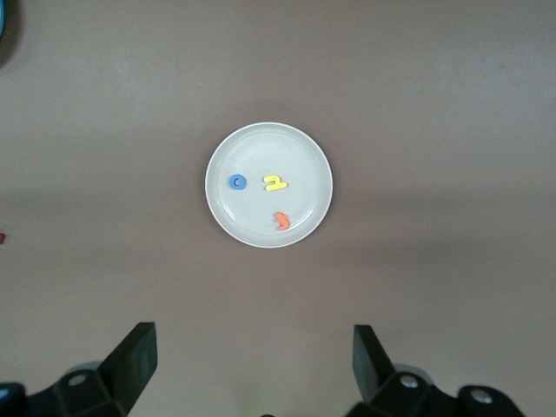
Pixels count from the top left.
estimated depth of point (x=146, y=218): 56.5 cm
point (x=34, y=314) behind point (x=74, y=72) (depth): 10.0 cm
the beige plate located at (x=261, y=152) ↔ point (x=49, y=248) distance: 40.6 cm
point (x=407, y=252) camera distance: 57.4 cm
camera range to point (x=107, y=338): 62.0 cm
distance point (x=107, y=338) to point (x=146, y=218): 25.1 cm
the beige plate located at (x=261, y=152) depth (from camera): 53.1 cm
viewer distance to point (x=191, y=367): 63.3 cm
